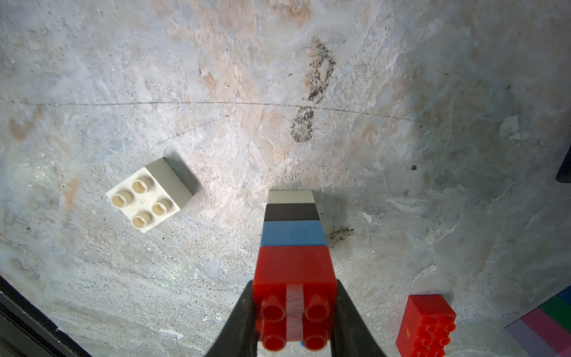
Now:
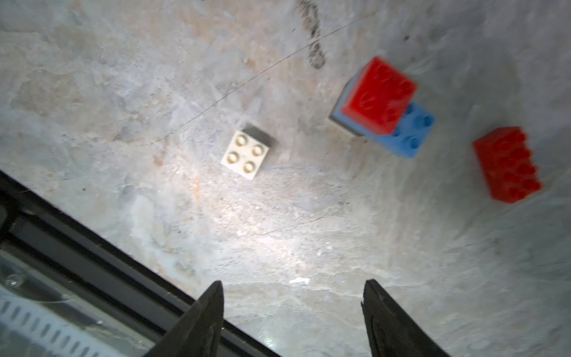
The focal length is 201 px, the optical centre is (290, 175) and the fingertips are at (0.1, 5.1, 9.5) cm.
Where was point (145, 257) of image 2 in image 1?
out of view
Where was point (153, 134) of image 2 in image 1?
[19, 91]
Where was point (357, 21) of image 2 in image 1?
[373, 115]
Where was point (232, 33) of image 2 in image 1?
[200, 22]
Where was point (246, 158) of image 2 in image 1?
[143, 206]
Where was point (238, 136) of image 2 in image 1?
[140, 180]
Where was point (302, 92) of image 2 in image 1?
[263, 157]
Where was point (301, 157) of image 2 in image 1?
[228, 224]
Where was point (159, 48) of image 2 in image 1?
out of view
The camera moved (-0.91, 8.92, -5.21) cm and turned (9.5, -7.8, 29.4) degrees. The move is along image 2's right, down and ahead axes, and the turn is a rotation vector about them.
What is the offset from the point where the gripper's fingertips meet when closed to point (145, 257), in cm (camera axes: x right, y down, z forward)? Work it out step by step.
In image 1: out of view, so can't triangulate
Depth by eye ≈ 20.5 cm
Right of the camera ≈ -14.9 cm
Down from the camera ≈ 7.8 cm
From the fingertips = (right, down, depth) - fingertips = (-14.9, 7.8, 20.5) - (0.1, 5.1, 9.5) = (-15.0, 2.7, 11.0) cm
Between the fingers? no
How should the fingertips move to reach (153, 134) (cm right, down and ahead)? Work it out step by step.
In image 1: (19, 91)
Lens distortion: small
Without the rotation = (19, 91) rotated by (-9.5, 7.8, -29.4) degrees = (86, 250)
Shift in y = 250 - 134 = 116 px
Pixels from centre = 250 - 175 = 75 px
Depth = (focal length · move down - pixels from centre · move ahead) / shift = (201 · 8.92 - 75 · (-5.21)) / 116 = (1792.92 - (-390.75)) / 116 = 2183.67 / 116 = 18.8 cm
Right of the camera ≈ -12.9 cm
Down from the camera ≈ -3.6 cm
From the fingertips = (right, down, depth) - fingertips = (-12.9, -3.6, 18.8) - (0.1, 5.1, 9.5) = (-13.0, -8.7, 9.3) cm
Between the fingers? no
